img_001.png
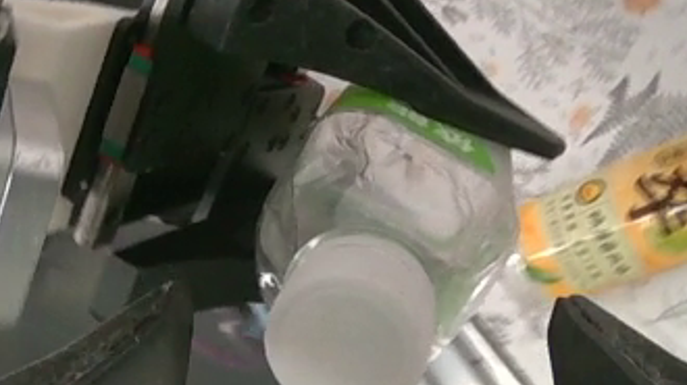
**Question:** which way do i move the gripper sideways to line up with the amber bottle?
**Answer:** right

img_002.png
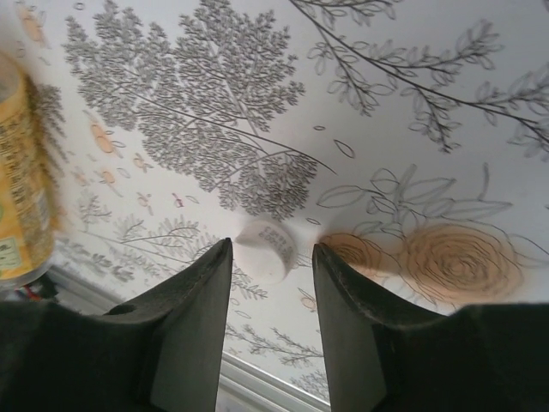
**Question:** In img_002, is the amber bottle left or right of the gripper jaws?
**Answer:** left

